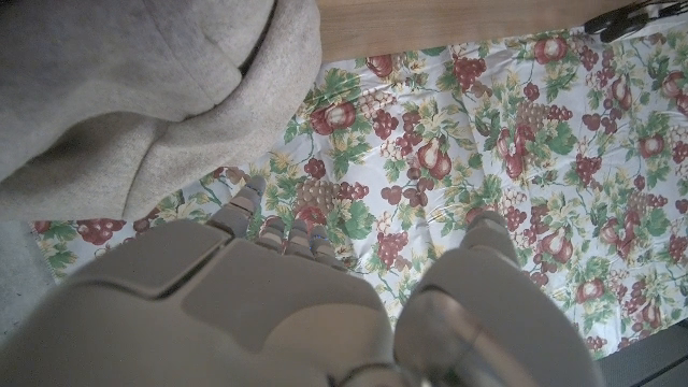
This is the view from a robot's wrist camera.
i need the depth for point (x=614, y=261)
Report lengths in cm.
67.6 cm from the camera.
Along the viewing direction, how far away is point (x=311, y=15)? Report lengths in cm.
It's about 21.1 cm away.
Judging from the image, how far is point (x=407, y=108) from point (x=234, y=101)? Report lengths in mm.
430 mm or so.
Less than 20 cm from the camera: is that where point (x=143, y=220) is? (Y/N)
N.
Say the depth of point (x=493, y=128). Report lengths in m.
Roughly 0.553 m.
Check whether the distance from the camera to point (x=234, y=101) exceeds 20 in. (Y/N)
N.
